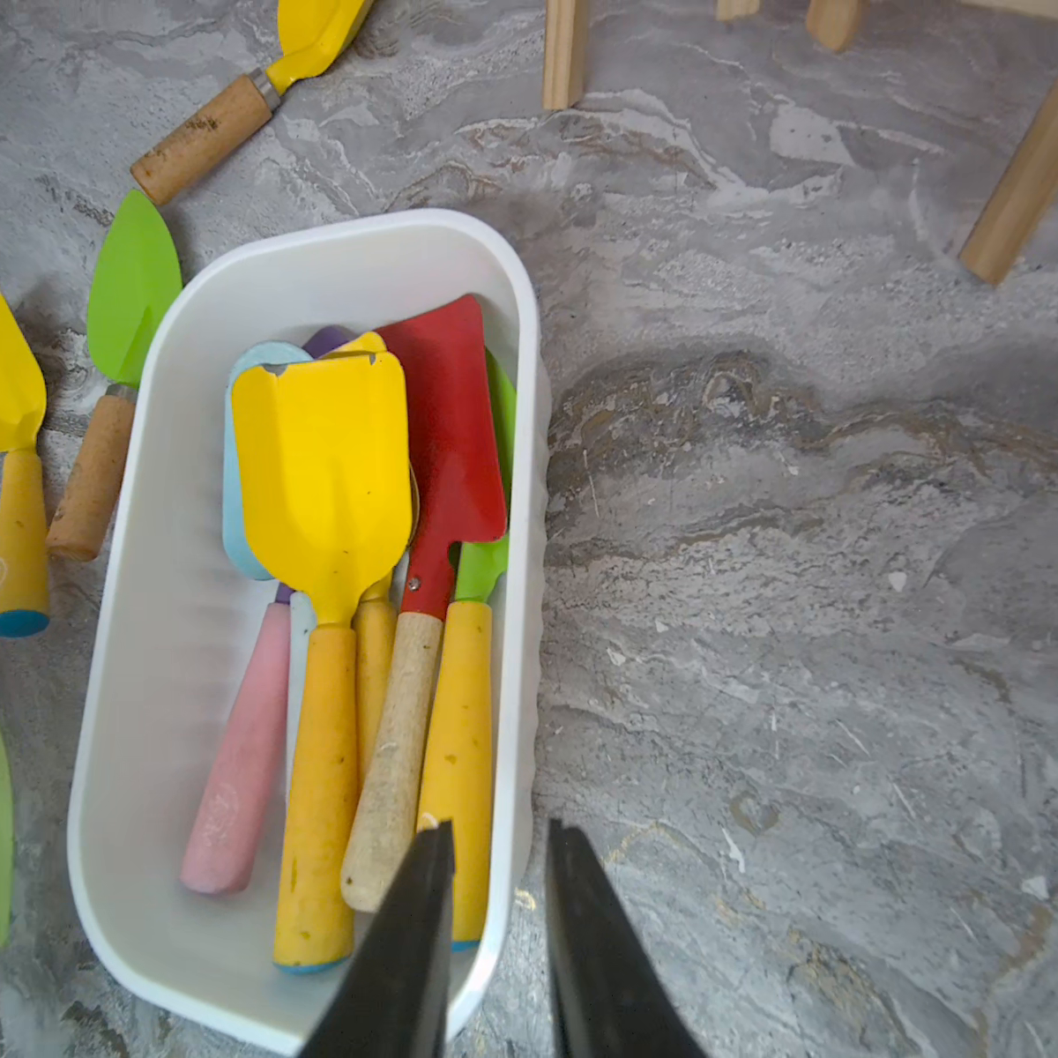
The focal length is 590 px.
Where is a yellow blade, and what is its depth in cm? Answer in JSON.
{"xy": [318, 416], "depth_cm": 23.6}
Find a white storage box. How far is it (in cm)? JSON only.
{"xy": [182, 945], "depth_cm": 19.0}
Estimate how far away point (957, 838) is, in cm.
17.9
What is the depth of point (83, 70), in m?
0.410
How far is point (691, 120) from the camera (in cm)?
25.0
